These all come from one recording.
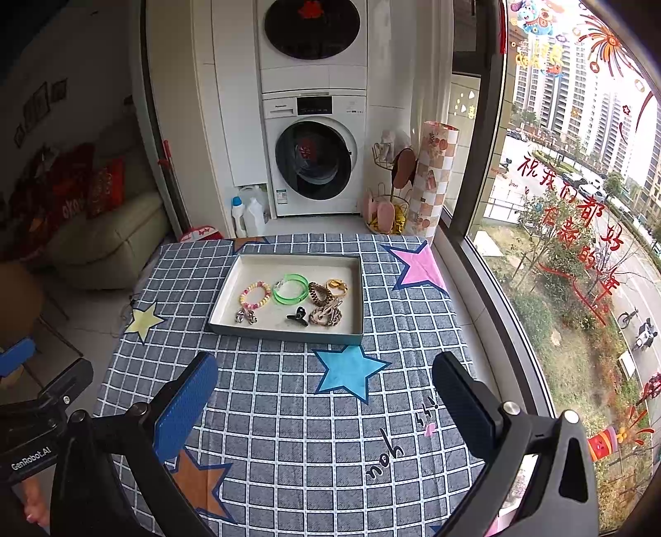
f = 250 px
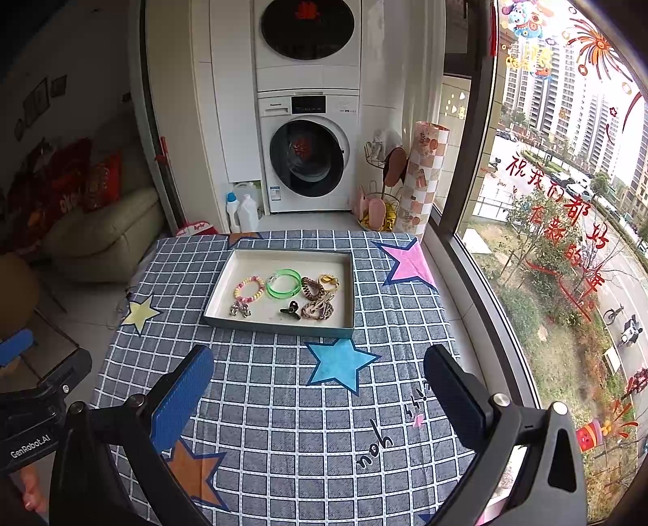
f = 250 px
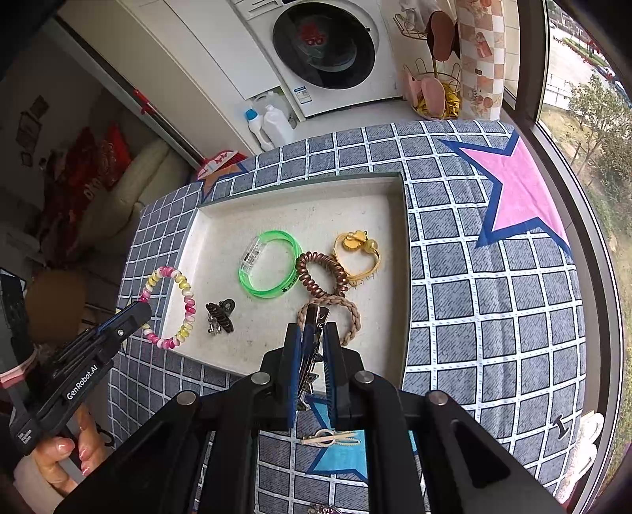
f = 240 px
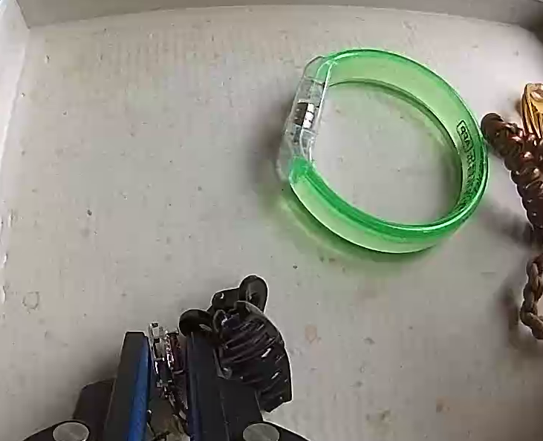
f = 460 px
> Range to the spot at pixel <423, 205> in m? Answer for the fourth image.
0.156 meters
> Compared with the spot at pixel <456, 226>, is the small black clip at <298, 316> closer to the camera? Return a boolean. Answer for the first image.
True
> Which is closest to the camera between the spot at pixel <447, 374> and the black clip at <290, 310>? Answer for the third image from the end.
The spot at pixel <447, 374>
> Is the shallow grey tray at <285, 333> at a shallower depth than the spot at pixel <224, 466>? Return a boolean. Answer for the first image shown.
False
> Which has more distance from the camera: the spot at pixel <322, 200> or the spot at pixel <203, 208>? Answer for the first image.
The spot at pixel <322, 200>
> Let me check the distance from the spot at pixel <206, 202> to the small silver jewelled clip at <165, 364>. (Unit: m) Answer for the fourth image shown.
0.056 meters
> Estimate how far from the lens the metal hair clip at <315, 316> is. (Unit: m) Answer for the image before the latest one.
0.119 meters
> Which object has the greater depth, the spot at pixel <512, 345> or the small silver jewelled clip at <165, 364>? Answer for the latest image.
The spot at pixel <512, 345>
